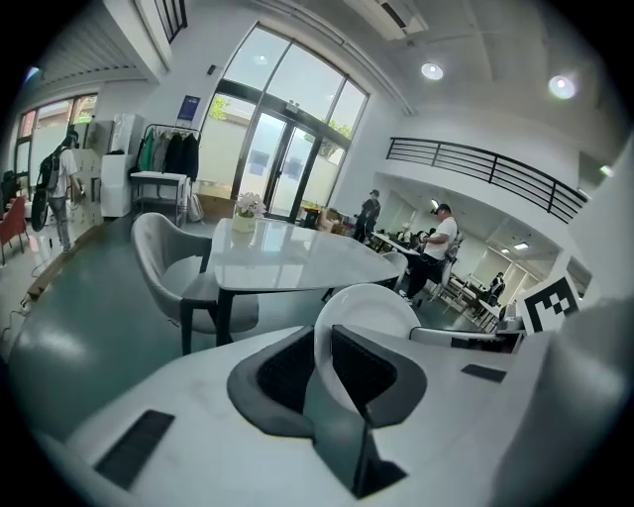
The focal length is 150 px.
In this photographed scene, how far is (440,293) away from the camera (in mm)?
2942

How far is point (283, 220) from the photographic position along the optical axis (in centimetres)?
375.1

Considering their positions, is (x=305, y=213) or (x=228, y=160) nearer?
(x=228, y=160)

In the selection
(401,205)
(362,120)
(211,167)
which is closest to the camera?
(211,167)

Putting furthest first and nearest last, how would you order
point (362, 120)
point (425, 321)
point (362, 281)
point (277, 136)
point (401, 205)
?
point (401, 205)
point (362, 120)
point (277, 136)
point (425, 321)
point (362, 281)

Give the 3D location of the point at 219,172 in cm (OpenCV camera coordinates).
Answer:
(-202.1, -163.0, 247.2)

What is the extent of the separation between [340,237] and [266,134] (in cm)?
301.2

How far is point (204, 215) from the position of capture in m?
2.313

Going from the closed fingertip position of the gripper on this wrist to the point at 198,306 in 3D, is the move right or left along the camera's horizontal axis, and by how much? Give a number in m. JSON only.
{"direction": "left", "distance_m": 0.376}

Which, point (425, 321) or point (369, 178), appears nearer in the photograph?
point (425, 321)

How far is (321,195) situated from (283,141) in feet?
5.682

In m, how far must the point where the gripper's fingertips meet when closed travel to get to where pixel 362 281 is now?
0.580

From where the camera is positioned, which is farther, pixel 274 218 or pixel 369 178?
pixel 369 178

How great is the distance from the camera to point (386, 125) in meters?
3.538

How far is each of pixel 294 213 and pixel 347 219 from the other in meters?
1.439

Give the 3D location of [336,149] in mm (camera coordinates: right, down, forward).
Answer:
(450, -2869, 3606)

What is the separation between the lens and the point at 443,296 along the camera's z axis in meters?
2.960

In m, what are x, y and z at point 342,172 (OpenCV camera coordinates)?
(0.625, -2.260, 3.864)

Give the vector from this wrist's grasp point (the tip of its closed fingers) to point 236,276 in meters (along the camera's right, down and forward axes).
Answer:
(-0.252, 0.015, 0.293)

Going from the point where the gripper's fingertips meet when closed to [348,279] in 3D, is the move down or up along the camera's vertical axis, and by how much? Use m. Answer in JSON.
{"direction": "down", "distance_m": 0.059}

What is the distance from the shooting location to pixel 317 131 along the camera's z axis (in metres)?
3.036

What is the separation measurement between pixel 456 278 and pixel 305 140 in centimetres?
498.5

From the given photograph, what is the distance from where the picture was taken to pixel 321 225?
382.2 centimetres

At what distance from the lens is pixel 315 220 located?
3.937 m

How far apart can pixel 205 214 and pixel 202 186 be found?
68.6cm

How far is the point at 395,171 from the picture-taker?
12.468ft

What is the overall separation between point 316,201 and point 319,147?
1445mm
